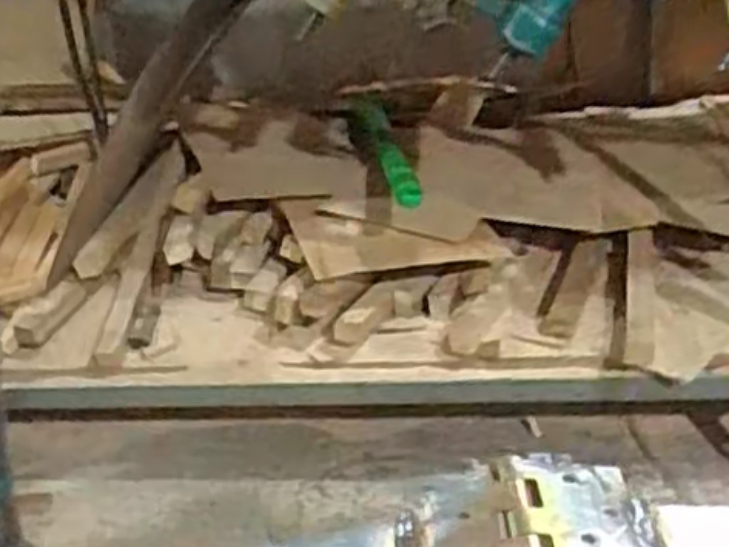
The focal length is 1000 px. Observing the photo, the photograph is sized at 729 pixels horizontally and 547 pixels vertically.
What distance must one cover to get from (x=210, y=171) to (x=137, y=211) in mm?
119

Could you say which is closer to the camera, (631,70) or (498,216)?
(498,216)

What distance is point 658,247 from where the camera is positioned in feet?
3.87

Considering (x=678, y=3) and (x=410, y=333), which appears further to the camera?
(x=678, y=3)

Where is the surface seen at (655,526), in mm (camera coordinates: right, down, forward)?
(114, 99, 400)

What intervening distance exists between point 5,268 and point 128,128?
9.66 inches

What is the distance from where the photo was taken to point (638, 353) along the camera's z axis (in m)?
1.01

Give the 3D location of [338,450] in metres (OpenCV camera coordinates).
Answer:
(-0.035, 0.230, 1.295)

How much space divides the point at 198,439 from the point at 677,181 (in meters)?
0.71

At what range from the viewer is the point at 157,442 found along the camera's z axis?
134.9 centimetres

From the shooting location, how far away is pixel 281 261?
1145 millimetres

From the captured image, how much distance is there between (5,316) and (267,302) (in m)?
0.32

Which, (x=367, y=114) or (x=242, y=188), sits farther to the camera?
(x=367, y=114)

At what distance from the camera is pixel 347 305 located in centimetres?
109.5

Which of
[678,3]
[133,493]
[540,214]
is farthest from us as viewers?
[678,3]

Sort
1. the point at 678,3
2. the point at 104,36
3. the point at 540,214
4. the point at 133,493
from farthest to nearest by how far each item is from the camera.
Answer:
the point at 104,36
the point at 678,3
the point at 133,493
the point at 540,214

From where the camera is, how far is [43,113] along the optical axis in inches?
66.72

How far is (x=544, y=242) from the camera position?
1200mm

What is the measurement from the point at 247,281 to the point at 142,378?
167 millimetres

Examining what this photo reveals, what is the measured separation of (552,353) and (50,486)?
0.66m

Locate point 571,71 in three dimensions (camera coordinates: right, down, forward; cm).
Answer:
(32.1, -31.6, 160.0)

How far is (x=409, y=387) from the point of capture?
1.11m

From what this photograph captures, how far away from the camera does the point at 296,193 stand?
3.880 feet
